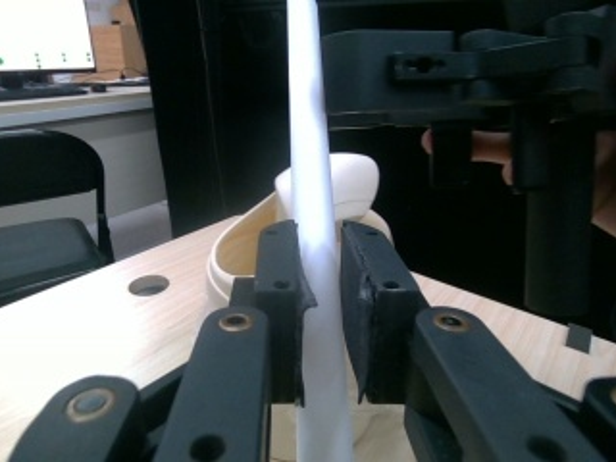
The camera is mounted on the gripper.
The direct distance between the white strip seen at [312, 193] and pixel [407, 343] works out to 52 millimeters.
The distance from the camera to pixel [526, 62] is 121 millimeters.
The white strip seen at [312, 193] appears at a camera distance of 117 millimeters.
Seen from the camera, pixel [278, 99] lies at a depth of 1268 millimeters.
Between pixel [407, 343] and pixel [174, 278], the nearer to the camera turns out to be pixel [407, 343].
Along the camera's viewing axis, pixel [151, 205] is 1671 millimeters out.
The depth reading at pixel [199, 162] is 1466 millimeters.
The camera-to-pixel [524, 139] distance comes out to 152 millimeters.
